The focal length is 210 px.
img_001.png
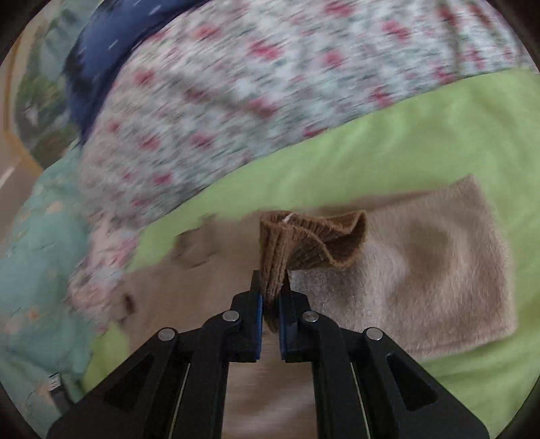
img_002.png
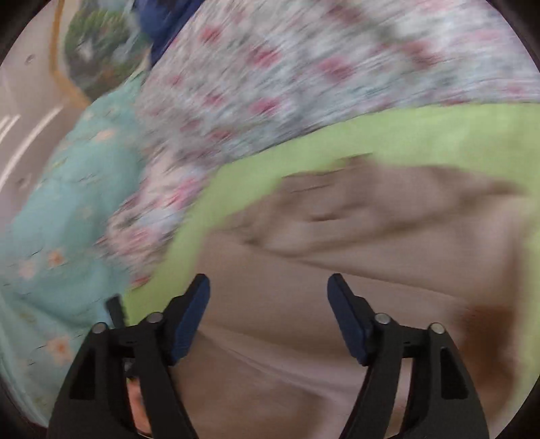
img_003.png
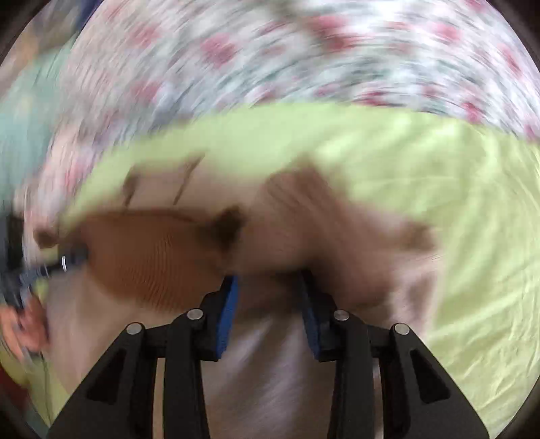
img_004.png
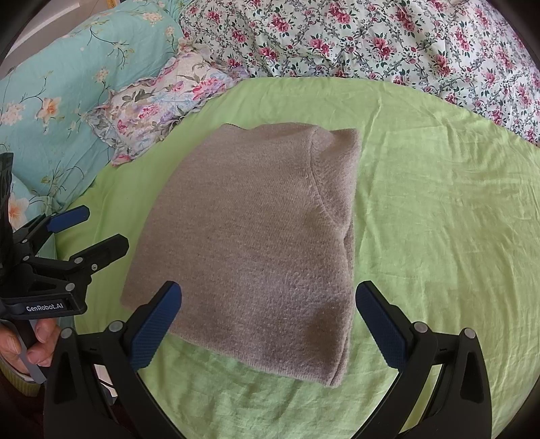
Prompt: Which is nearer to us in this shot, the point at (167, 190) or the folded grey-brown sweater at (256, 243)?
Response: The folded grey-brown sweater at (256, 243).

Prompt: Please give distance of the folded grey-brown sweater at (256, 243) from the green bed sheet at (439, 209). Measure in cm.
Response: About 22.9 cm.

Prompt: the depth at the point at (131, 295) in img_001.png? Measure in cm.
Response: About 37.8 cm.

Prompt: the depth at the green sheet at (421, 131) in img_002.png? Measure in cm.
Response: About 20.7 cm.

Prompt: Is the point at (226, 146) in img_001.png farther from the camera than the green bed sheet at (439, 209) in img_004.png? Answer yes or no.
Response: Yes.

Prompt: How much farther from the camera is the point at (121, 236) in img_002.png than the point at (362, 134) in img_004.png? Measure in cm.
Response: 20.7 cm.

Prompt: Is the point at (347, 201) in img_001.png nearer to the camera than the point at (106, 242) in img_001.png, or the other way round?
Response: The point at (347, 201) in img_001.png.

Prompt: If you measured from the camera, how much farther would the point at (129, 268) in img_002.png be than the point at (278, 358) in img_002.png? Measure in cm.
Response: About 34.4 cm.

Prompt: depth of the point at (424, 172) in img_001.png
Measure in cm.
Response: About 17.7 cm.

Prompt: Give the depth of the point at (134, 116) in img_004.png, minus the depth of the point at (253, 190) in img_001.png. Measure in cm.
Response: 6.3 cm.

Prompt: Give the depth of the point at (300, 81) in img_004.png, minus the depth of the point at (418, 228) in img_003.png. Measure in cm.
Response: 30.5 cm.

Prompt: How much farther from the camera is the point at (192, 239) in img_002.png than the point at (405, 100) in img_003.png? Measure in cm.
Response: 27.4 cm.

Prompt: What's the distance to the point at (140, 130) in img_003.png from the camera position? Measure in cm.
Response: About 33.1 cm.

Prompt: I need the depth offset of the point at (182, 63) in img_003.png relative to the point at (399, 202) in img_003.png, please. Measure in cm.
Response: About 7.8 cm.

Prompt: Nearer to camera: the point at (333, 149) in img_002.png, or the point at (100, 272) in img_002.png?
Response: The point at (333, 149) in img_002.png.

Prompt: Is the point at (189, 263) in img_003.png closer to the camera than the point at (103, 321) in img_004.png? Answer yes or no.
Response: Yes.

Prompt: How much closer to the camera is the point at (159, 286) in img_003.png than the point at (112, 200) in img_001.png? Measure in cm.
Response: 40.0 cm.

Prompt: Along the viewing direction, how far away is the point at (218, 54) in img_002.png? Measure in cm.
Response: About 27.0 cm.

